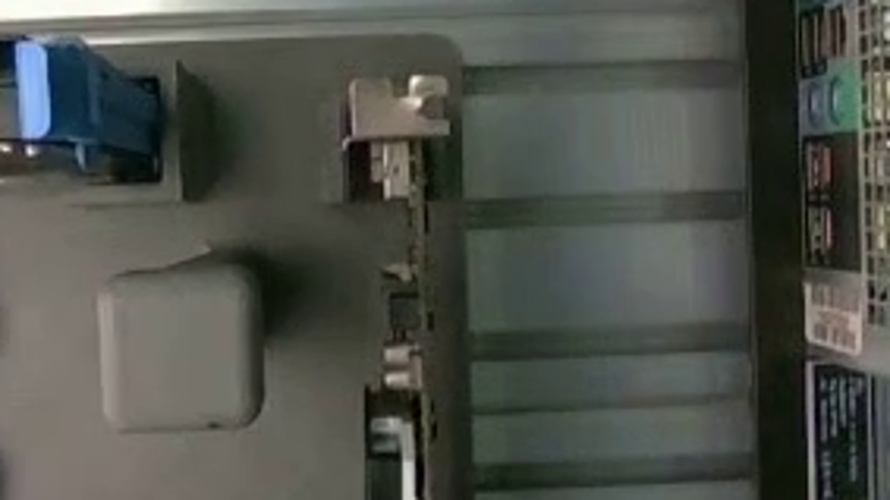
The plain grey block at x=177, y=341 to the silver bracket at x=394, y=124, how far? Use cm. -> Approx. 6.1 cm
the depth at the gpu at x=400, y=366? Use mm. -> Approx. 297 mm
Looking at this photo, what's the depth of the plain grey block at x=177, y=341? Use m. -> Approx. 0.225 m
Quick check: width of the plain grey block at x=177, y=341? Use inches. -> Approx. 1.2 in
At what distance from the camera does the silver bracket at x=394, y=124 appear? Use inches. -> Approx. 9.7 in
